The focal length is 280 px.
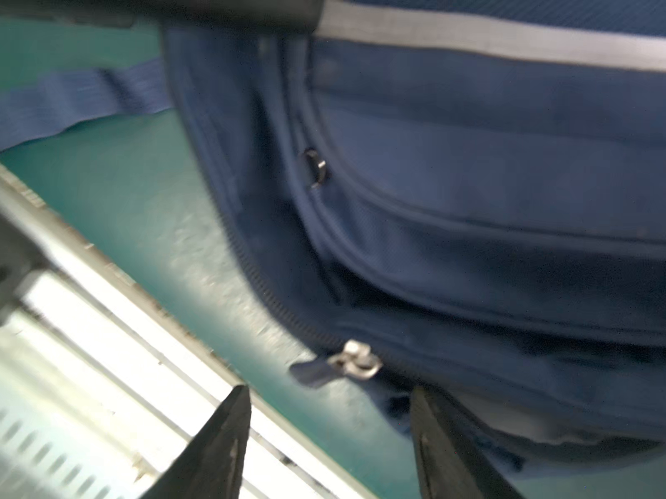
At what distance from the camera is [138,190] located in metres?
0.16

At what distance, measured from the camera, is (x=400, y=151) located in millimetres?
94

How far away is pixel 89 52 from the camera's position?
0.476ft

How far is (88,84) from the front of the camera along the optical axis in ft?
0.48

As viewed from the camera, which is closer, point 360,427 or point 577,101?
point 577,101

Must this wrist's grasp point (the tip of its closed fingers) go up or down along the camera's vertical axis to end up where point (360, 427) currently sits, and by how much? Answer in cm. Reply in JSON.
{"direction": "down", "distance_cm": 6.1}

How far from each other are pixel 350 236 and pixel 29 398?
23.0 centimetres

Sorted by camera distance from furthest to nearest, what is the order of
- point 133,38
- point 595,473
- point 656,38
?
1. point 595,473
2. point 133,38
3. point 656,38

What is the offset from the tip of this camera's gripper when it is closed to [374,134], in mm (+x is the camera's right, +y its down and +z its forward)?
(17, -85, -1)

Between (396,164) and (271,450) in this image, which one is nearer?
(396,164)

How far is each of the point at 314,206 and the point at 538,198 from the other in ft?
0.24

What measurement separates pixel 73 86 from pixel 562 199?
0.23m

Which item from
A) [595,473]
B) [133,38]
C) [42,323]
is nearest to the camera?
[133,38]

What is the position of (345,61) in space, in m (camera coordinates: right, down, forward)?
(0.004, -0.057, 0.089)

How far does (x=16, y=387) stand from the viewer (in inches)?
6.80

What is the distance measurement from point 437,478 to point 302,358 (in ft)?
0.40

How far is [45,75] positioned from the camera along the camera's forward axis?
0.480 feet

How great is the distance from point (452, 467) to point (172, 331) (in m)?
0.17

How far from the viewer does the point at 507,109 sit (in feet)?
0.29

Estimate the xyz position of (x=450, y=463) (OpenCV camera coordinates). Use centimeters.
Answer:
(2.7, 4.6, 6.6)

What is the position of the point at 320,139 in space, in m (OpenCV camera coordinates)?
(-0.004, -0.036, 0.097)

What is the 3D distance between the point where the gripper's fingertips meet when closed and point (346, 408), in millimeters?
102

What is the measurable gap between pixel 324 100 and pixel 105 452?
24.1 centimetres

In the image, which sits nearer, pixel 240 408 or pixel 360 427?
pixel 240 408

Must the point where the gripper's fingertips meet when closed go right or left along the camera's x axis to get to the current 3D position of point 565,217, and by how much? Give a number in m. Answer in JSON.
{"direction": "right", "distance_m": 0.079}

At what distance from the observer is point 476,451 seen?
0.07m

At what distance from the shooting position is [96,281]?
165 mm
